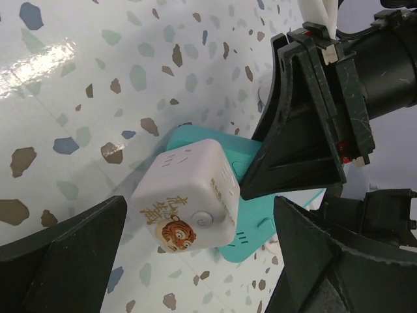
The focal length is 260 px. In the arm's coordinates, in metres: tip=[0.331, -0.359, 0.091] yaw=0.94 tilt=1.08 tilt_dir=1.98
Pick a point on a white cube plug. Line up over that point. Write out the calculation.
White cube plug: pixel (185, 199)
Going straight down, the gripper lands at: (198, 200)
Offset right in the image ~ -0.004 m
Offset up in the image ~ 0.001 m
Image right, in the arm's axes = (cos(yaw), sin(yaw)) = (cos(0.94), sin(0.94)) = (0.590, 0.808)
Image up, in the arm's axes = (-sin(yaw), cos(yaw)) = (-0.808, 0.590)
Move = offset right * image right + offset up * image up = -0.004 * (0.590, 0.808) + 0.001 * (-0.808, 0.590) = (-0.003, -0.003) m
Target = tip + move = (0.331, -0.359) + (-0.003, -0.003) = (0.328, -0.362) m
Distance to move = sqrt((-0.003)**2 + (-0.003)**2) = 0.004 m
Lined up before moving (within 0.02 m)? 0.004 < 0.02, so yes
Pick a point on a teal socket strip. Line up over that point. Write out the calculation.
Teal socket strip: pixel (251, 236)
Going straight down, the gripper lands at: (198, 200)
Offset right in the image ~ 0.097 m
Offset up in the image ~ -0.047 m
Image right, in the arm's axes = (cos(yaw), sin(yaw)) = (cos(0.94), sin(0.94)) = (0.590, 0.808)
Image up, in the arm's axes = (-sin(yaw), cos(yaw)) = (-0.808, 0.590)
Move = offset right * image right + offset up * image up = 0.097 * (0.590, 0.808) + (-0.047) * (-0.808, 0.590) = (0.095, 0.051) m
Target = tip + move = (0.331, -0.359) + (0.095, 0.051) = (0.426, -0.308) m
Distance to move = sqrt(0.095**2 + 0.051**2) = 0.108 m
Lined up before moving (within 0.02 m)? 0.108 >= 0.02, so no
